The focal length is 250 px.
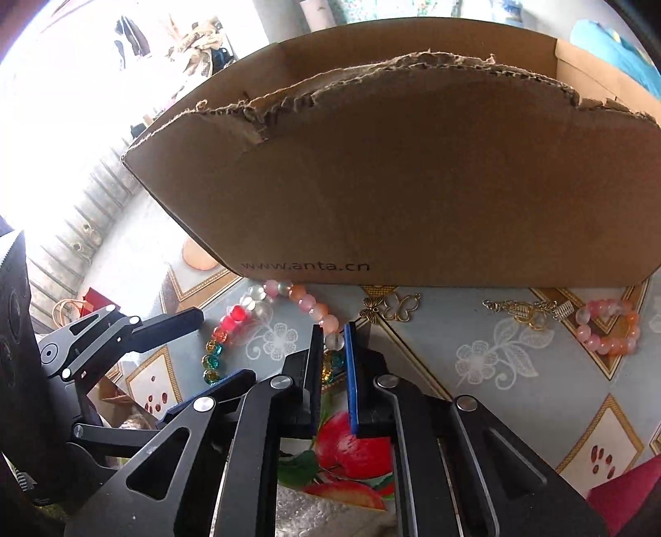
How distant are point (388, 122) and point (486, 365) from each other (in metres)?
0.178

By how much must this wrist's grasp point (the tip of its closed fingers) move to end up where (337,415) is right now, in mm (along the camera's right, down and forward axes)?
(-1, 73, 42)

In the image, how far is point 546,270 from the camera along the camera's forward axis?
146 mm

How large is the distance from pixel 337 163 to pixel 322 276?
123mm

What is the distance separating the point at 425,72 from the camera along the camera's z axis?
0.061m

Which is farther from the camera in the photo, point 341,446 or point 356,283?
point 356,283

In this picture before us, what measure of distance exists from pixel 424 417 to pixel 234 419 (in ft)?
0.190

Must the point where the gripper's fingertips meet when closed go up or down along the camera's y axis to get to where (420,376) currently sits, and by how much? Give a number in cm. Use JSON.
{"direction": "down", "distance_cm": 4.2}

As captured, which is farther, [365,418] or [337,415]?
[337,415]

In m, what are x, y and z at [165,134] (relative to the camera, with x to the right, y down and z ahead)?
(-0.089, -0.071, 0.094)

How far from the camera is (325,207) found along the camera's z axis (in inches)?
5.35

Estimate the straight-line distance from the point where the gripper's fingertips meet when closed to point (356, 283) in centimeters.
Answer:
9.5

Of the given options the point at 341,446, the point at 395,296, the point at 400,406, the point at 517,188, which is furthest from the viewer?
the point at 395,296

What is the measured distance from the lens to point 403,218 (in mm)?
133

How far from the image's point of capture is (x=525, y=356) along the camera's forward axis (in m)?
0.153

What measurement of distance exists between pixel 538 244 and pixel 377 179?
0.371 ft

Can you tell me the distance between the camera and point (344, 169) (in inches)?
4.32

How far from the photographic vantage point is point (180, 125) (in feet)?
0.294

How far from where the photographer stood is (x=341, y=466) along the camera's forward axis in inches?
5.89

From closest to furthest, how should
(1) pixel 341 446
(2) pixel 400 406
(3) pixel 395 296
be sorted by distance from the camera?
(2) pixel 400 406
(1) pixel 341 446
(3) pixel 395 296

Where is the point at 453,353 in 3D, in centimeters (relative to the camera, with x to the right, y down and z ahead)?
(8.9, 6.3, 17.4)

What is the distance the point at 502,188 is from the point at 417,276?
103 millimetres

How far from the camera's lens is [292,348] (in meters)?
0.207

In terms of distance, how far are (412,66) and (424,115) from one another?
20 mm

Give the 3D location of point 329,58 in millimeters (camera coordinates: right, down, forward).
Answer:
(-9, -206, 182)

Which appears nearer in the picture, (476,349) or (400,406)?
(400,406)

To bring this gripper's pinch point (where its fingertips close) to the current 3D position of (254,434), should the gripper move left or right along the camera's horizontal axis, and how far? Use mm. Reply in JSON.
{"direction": "left", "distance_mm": 24}
